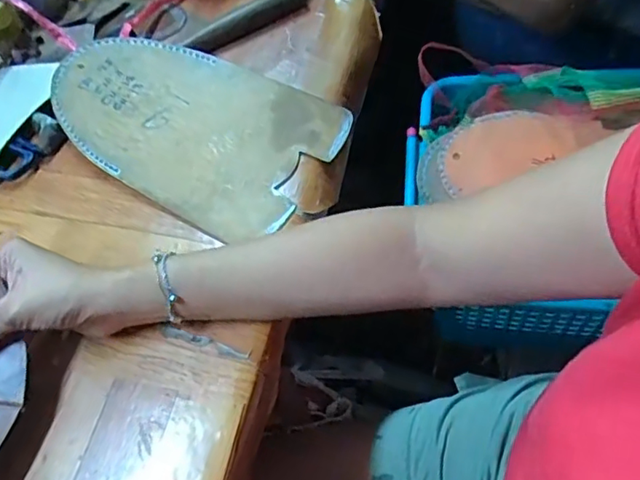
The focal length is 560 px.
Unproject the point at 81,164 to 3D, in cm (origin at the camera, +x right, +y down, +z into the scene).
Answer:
(-22.8, -7.3, 53.3)

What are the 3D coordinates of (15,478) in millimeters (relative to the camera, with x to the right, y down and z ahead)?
(-207, 162, 381)

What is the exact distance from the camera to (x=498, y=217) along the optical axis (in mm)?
336

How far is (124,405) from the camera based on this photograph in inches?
15.74

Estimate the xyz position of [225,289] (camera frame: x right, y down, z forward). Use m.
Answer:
(-0.067, 0.035, 0.395)

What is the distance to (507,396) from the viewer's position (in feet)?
1.712

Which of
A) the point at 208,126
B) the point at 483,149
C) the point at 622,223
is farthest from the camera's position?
the point at 483,149

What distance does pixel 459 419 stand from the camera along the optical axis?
0.527 m

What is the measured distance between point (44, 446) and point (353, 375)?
0.332 metres

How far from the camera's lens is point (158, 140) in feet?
1.714

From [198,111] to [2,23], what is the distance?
0.782ft

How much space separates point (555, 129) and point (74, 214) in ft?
1.591

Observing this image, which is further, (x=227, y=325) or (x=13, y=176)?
(x=13, y=176)

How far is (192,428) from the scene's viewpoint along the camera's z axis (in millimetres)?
386

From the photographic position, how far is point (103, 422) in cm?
39.5

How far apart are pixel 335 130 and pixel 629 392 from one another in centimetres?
34.9

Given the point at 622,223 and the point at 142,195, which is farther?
the point at 142,195

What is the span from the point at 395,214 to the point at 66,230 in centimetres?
29.6

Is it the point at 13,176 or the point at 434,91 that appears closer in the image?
the point at 13,176

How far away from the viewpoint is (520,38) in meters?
0.689

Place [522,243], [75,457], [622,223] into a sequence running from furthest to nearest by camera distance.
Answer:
[75,457] > [522,243] > [622,223]

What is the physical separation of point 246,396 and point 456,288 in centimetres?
16.6

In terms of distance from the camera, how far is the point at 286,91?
0.535 meters
